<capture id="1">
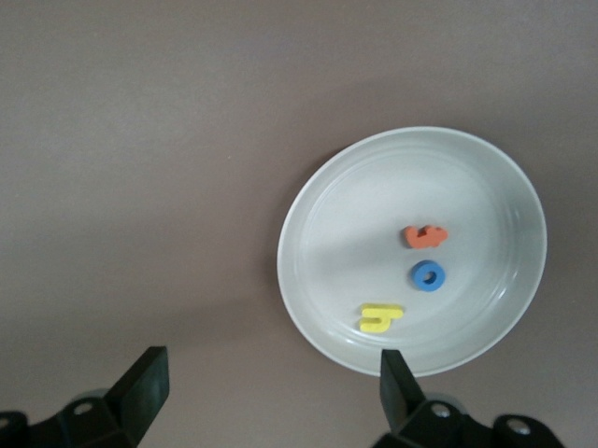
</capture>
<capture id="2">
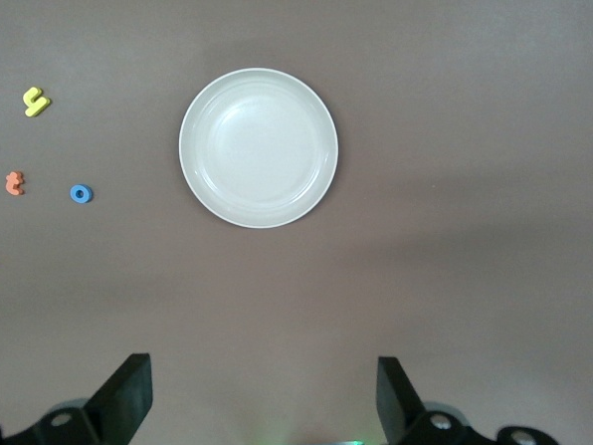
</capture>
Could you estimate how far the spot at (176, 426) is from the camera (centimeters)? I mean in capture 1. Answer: 34.0 centimetres
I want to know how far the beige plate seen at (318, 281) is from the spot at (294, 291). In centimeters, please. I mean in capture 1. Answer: 2.1 centimetres
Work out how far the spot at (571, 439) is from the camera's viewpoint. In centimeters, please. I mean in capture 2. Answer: 64.5 centimetres
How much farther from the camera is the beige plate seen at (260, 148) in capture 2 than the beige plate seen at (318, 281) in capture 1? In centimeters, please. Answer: 21.1 centimetres
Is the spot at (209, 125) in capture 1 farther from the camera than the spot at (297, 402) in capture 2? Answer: no
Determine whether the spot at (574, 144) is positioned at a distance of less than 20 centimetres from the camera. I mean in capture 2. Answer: no
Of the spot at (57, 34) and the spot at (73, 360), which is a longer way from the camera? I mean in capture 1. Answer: the spot at (73, 360)
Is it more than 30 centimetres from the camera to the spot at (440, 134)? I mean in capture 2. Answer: yes
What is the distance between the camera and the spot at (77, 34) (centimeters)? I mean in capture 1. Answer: 25.0 centimetres
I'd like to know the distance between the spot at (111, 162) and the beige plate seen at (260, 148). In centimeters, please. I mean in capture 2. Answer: 19.8 centimetres
